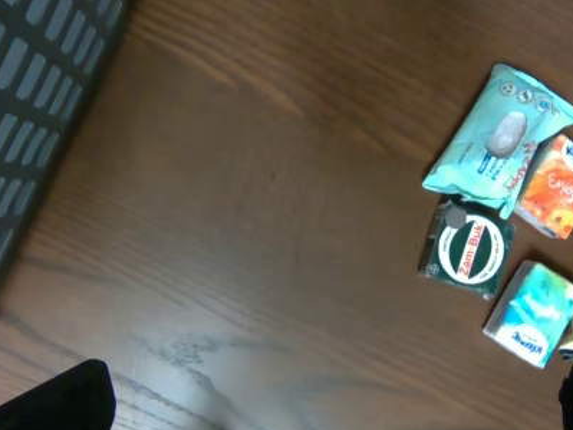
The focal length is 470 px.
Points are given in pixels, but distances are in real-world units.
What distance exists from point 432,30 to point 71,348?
39.7 centimetres

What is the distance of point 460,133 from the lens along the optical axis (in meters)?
0.374

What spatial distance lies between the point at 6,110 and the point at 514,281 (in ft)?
1.226

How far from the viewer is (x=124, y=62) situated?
0.388 m

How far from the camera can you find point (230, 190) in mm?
387

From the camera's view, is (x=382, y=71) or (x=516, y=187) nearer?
(x=516, y=187)

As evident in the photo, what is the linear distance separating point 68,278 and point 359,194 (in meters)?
0.242

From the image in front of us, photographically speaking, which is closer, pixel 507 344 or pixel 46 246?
pixel 507 344

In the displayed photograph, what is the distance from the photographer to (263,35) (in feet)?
1.283

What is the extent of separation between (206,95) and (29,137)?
5.40 inches

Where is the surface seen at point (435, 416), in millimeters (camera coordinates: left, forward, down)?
(-129, 387, 173)

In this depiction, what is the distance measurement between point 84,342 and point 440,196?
314 mm

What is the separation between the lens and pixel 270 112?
0.389 meters

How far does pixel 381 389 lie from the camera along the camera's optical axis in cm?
38.6

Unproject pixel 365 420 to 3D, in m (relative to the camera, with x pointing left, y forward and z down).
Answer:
(-0.067, 0.386, 0.174)

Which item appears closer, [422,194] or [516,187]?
[516,187]

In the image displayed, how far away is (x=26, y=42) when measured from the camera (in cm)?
25.0

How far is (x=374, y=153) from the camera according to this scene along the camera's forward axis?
39.0 centimetres

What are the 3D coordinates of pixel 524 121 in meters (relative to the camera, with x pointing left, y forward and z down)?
(-0.191, 0.356, -0.075)

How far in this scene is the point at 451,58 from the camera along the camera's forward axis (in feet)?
1.294

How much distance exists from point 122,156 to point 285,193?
13.2cm
